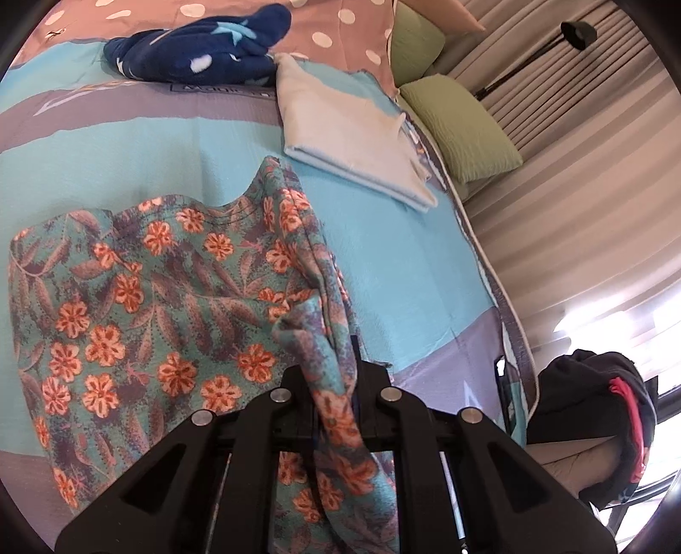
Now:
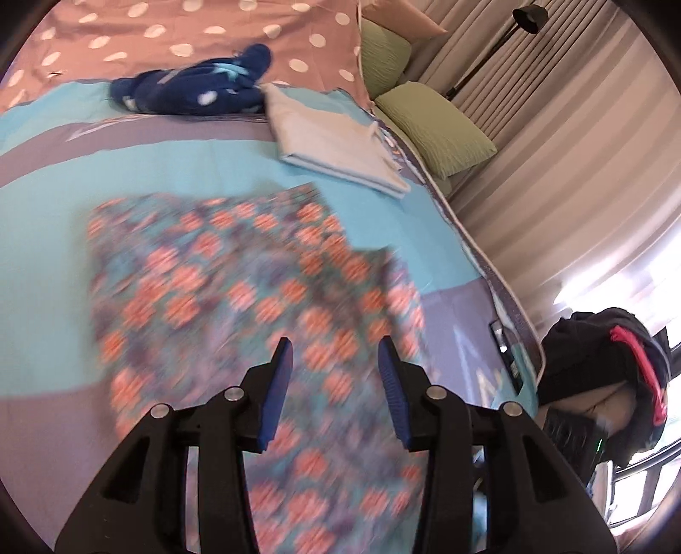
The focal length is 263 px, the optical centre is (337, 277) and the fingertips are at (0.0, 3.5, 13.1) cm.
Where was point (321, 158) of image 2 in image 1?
[336, 155]
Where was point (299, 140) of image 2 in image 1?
[311, 129]
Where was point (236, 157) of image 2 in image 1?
[224, 145]
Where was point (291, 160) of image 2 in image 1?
[297, 154]
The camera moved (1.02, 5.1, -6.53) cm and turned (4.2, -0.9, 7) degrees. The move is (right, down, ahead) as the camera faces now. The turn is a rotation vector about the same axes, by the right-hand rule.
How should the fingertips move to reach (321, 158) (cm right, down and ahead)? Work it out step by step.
Same point in image 1: (336, 155)
Lens distortion: too large to triangulate
Depth by eye ≈ 30.2 cm
Right of the camera ≈ -2.0 cm
Down from the camera ≈ -14.8 cm
Offset = (right, down, depth) − fingertips = (-2.0, -14.8, 30.2) − (0.0, 3.5, 13.1) = (-2.0, -18.3, 17.1) cm
Between the fingers? no
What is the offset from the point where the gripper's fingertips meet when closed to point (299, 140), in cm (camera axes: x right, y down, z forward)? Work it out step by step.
Same point in image 1: (311, 129)
Lens distortion: too large to triangulate
Depth by eye ≈ 29.3 cm
Right of the camera ≈ -4.7 cm
Down from the camera ≈ -17.0 cm
Offset = (right, down, depth) − fingertips = (-4.7, -17.0, 29.3) − (0.0, 3.5, 13.1) = (-4.7, -20.5, 16.2) cm
Between the fingers? no
